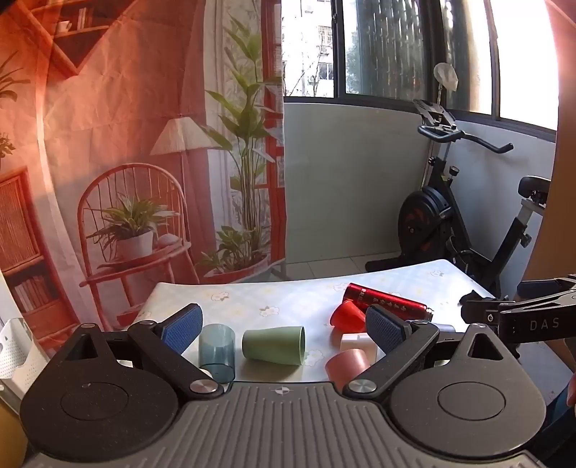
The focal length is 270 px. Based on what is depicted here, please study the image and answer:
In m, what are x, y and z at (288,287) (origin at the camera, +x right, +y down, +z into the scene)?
(0.012, 0.112, 0.680)

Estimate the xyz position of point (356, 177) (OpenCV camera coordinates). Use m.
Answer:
(0.440, -0.396, 1.544)

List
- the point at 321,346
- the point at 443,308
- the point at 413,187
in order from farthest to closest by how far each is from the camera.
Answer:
the point at 413,187
the point at 443,308
the point at 321,346

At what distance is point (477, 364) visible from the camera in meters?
0.06

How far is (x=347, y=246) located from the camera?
5.685 feet

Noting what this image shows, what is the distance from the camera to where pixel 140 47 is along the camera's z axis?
599 millimetres

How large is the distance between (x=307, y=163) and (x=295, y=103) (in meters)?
0.35

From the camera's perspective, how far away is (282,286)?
0.69 meters

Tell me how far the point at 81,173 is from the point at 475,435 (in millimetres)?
926

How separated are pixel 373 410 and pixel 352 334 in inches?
17.14

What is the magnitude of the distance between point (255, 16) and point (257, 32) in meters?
0.09

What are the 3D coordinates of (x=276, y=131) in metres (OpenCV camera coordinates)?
(-0.032, -0.490, 1.108)

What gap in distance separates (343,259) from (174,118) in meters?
1.34

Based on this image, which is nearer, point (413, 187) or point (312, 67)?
point (312, 67)

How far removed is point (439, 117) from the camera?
3.721 feet

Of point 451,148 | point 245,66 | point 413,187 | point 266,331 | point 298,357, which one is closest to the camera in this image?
point 298,357

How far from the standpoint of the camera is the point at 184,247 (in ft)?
3.26

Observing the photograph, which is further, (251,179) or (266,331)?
(251,179)

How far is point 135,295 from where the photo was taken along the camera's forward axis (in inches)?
35.11

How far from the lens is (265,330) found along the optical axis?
1.502 feet

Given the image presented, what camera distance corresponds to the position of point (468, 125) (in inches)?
45.87

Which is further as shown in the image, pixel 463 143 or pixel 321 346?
pixel 463 143

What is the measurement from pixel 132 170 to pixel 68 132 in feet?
0.88
